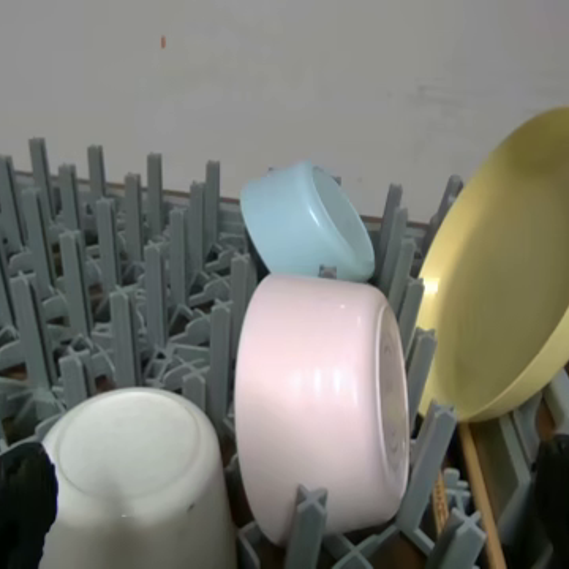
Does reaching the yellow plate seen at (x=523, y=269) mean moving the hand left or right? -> Right, as far as I can tell.
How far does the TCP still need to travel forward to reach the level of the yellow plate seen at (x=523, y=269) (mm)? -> About 193 millimeters.
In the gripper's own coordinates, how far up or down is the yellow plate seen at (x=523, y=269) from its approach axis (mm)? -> You'd move 47 millimeters down.
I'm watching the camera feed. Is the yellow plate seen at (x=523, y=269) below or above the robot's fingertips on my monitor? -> The yellow plate seen at (x=523, y=269) appears above the robot's fingertips in the photo.
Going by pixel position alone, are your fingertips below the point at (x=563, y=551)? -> No.
